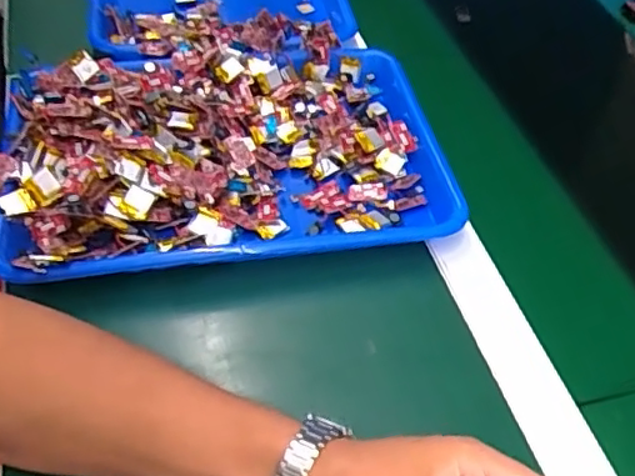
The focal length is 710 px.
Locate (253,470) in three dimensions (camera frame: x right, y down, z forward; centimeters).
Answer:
(-3.2, 11.5, 34.6)

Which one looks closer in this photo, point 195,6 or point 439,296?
point 439,296

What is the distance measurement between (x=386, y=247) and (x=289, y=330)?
0.338 feet

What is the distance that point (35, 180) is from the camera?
0.512m

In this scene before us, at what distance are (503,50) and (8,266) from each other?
90.5cm

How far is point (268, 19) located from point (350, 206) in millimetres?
223

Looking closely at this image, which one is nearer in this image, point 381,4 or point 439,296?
point 439,296

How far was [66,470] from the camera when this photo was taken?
0.373 m

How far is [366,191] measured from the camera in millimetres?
553

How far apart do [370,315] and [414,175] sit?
13.5 cm

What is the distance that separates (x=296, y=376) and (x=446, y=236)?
156mm

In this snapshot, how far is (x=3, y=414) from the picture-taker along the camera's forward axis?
0.360 m

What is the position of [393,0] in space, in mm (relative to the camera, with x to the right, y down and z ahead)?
(138, -428, 1329)

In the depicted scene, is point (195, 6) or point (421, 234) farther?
point (195, 6)

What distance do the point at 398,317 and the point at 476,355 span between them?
0.060 meters

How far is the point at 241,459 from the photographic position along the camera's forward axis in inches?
13.65

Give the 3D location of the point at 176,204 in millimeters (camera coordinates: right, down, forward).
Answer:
(-100, -24, 519)

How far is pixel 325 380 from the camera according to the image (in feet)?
1.459

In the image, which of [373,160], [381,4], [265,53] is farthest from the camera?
[381,4]

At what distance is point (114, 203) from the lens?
0.506 meters

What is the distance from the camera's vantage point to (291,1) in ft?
2.546

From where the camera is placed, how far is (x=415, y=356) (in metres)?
0.460

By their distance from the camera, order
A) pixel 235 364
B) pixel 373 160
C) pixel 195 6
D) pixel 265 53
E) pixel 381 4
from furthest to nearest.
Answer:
1. pixel 381 4
2. pixel 195 6
3. pixel 265 53
4. pixel 373 160
5. pixel 235 364
